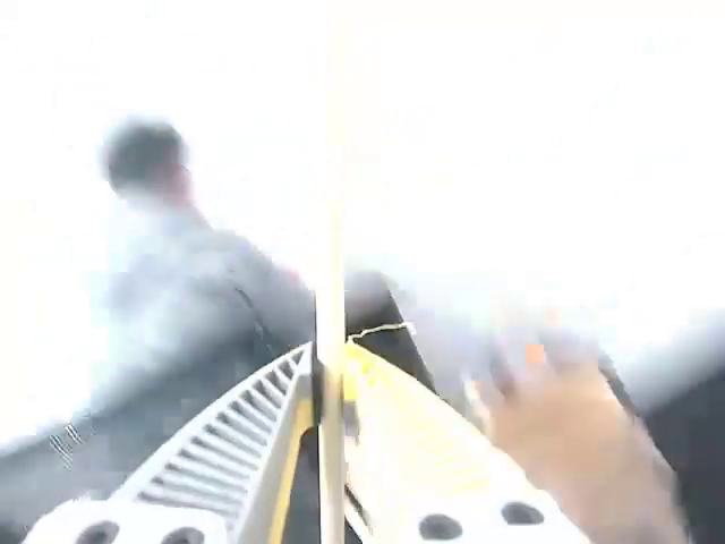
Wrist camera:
At what distance from the camera does the spot at <130, 519> appear in m? Digits only. 0.070
What is the depth value of the spot at <478, 526> in m? Digits only. 0.071
What distance is there between the spot at <130, 519> and the spot at <478, 526> in m? Digits only. 0.047
